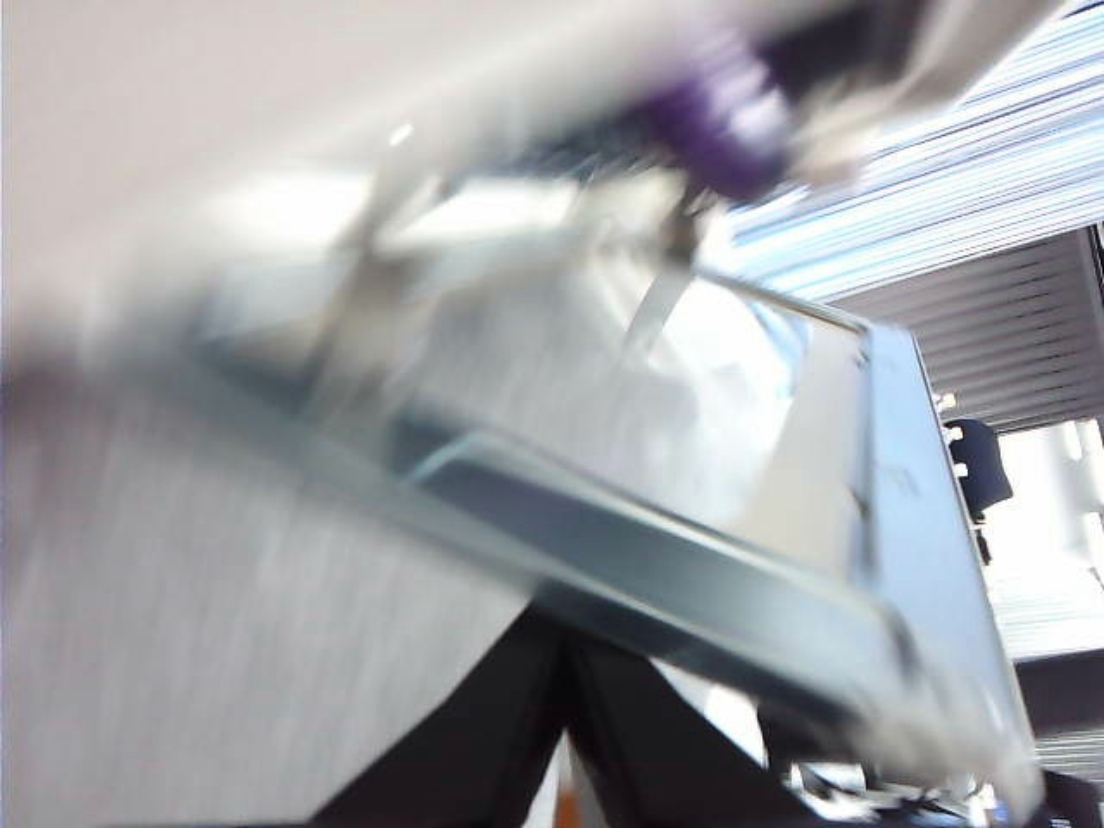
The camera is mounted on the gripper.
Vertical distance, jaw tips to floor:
12.4cm
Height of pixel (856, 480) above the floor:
15.8cm
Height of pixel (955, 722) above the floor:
17.3cm
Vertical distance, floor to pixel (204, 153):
6.9cm
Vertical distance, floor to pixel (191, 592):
0.0cm
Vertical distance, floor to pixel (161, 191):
5.2cm
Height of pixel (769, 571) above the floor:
15.3cm
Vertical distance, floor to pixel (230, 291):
2.2cm
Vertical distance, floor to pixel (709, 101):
14.1cm
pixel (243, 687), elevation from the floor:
0.0cm
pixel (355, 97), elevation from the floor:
9.8cm
